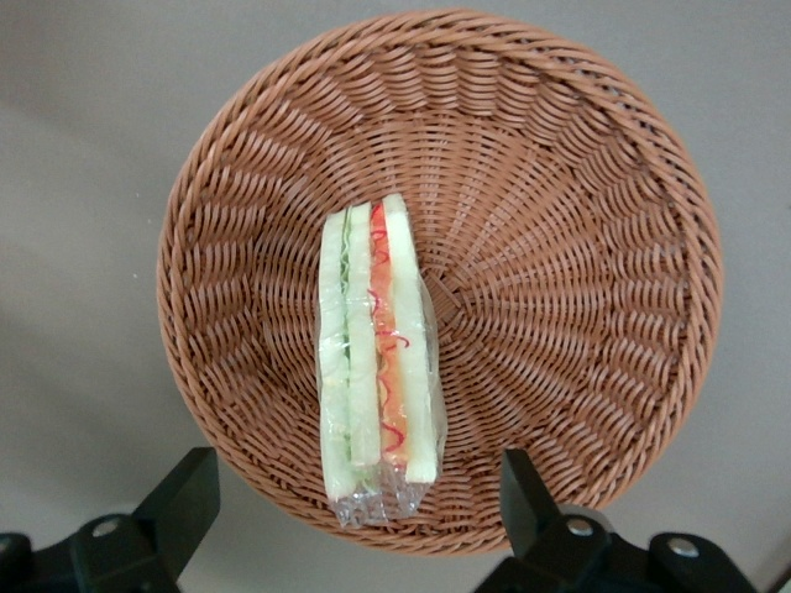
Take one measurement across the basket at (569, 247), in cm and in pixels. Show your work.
Actual span ≈ 29.0 cm
Opposite edges: (177, 383), (699, 177)
Apparent span = √((699 - 177)² + (383 - 177)²) = 561 px
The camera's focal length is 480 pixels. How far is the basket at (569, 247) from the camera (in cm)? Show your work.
Depth = focal length · actual span / apparent span = 480 · 29.0 / 561 = 24.8 cm
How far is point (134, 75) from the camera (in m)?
0.285
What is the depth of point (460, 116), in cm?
26.5
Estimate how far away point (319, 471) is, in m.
0.300
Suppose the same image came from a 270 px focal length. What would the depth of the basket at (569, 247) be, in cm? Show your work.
Depth = focal length · actual span / apparent span = 270 · 29.0 / 561 = 14.0 cm
